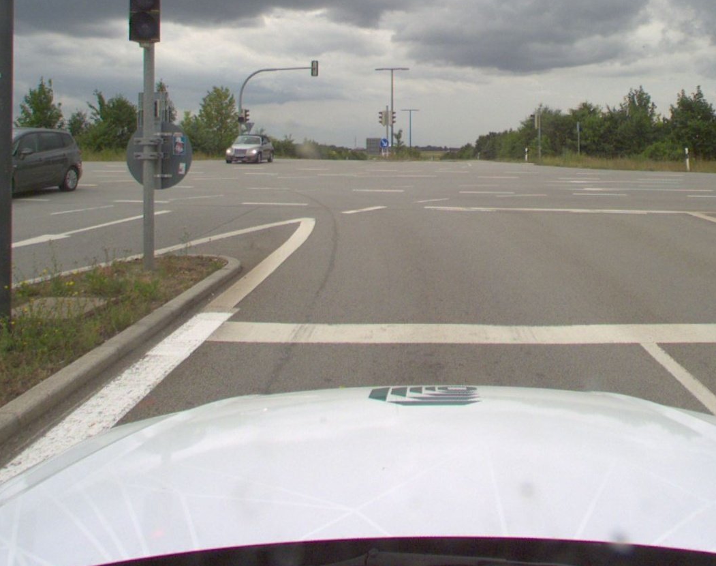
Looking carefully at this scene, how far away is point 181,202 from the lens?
15.0m

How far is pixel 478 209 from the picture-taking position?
1366 cm

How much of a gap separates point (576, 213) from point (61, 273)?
374 inches

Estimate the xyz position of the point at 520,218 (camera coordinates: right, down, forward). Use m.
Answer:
(3.05, -1.17, 12.16)

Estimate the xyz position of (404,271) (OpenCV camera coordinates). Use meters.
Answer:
(0.55, -0.15, 7.66)

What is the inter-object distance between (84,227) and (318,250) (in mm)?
4682

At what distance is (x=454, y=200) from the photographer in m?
15.3

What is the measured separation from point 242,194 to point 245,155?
17.6 m

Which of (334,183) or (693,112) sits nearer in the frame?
(334,183)

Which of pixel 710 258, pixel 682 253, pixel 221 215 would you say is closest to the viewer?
pixel 710 258

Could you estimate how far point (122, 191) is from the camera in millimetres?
17460

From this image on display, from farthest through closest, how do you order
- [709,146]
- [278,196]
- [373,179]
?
[709,146], [373,179], [278,196]

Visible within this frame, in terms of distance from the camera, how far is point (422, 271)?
305 inches

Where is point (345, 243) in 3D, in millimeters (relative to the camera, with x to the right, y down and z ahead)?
(-147, -566, 9515)

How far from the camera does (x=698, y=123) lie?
3996 cm

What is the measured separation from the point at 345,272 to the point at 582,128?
42982 millimetres

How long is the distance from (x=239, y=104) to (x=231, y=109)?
255 inches

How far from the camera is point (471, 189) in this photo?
1840cm

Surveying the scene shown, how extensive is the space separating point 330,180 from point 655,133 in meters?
30.4

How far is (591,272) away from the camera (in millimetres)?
7443

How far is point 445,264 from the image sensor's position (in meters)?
8.04

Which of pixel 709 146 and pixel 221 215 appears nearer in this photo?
pixel 221 215

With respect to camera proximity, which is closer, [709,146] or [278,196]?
[278,196]
